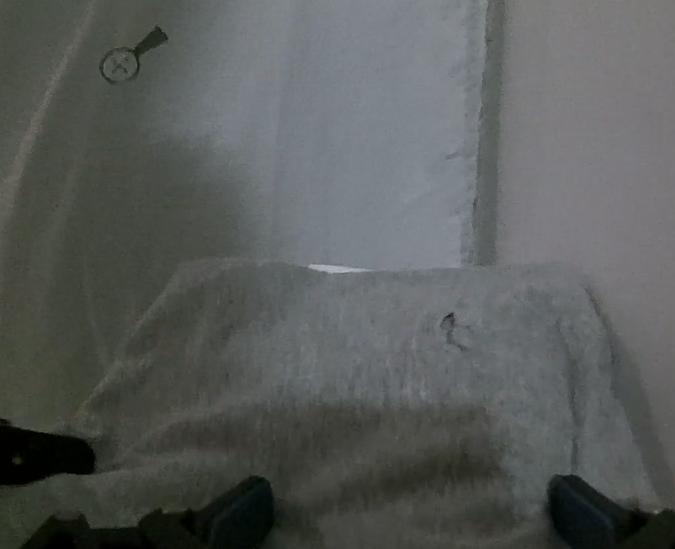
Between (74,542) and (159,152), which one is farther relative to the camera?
(159,152)

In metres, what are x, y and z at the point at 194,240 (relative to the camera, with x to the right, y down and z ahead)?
(-0.098, -0.026, 0.332)

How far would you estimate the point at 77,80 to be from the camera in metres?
0.29

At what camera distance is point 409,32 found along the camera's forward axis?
0.32m

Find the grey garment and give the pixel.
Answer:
[381, 380]

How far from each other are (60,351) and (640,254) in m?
0.37

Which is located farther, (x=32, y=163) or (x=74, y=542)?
(x=32, y=163)

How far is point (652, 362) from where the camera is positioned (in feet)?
0.52

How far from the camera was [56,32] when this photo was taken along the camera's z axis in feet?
0.92

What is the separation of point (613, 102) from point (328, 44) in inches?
7.71

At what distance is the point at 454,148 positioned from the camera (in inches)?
13.32

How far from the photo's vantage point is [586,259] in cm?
20.6

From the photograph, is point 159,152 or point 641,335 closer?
point 641,335

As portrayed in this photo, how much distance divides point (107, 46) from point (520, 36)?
265 mm

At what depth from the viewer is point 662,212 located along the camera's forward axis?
156mm

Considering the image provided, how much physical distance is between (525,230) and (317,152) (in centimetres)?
14.6

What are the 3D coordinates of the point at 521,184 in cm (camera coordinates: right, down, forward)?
(10.3, -5.4, 27.0)

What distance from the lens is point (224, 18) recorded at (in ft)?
0.98
